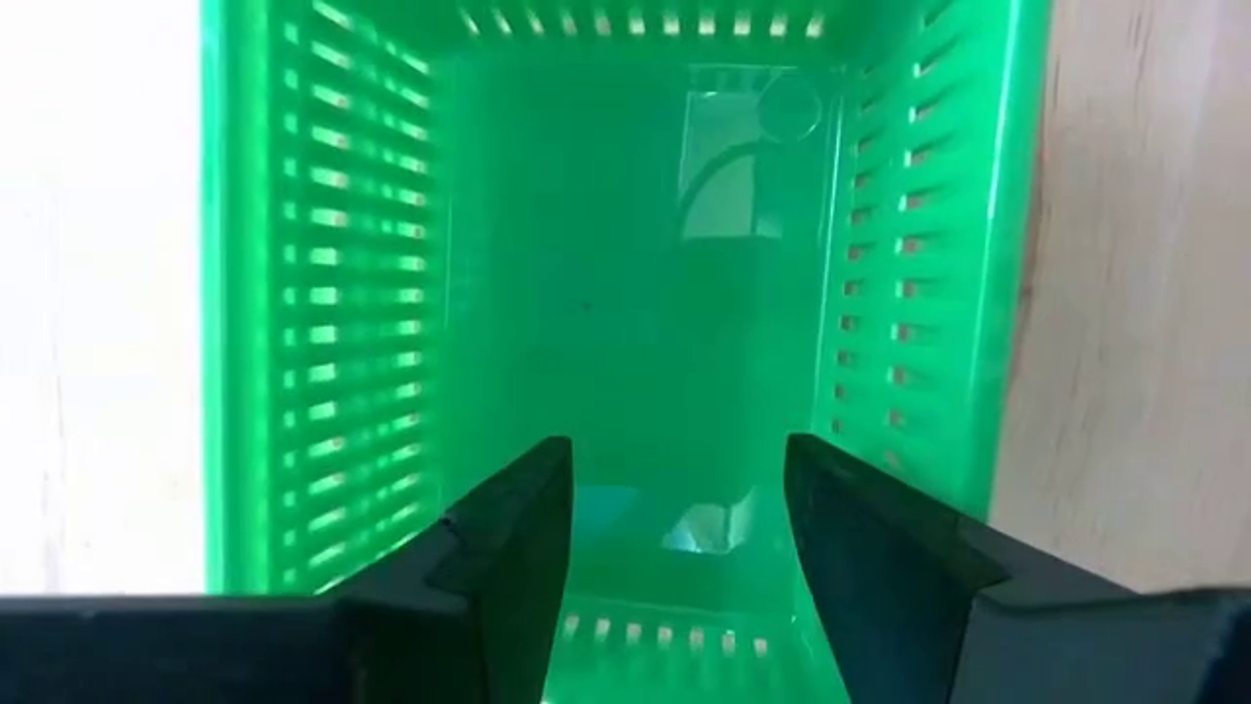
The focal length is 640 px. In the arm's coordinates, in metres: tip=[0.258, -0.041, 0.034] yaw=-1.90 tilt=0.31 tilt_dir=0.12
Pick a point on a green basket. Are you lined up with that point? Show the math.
Green basket: pixel (628, 225)
Where the gripper would land: (699, 421)
Error right in the image: about -0.017 m
Error up in the image: about 0.048 m
Image right, in the arm's axes = (cos(yaw), sin(yaw)) = (cos(-1.90), sin(-1.90)) = (-0.323, -0.946)
Image up, in the arm's axes = (-sin(yaw), cos(yaw)) = (0.946, -0.323)
Move = error right * image right + error up * image up = -0.017 * (-0.323, -0.946) + 0.048 * (0.946, -0.323) = (0.051, 0.001) m
Goal = tip + move = (0.258, -0.041) + (0.051, 0.001) = (0.309, -0.040) m
Distance to move = sqrt(0.051^2 + 0.001^2) = 0.051 m
Lined up (within 0.02 m)? 0.051 >= 0.02, so no
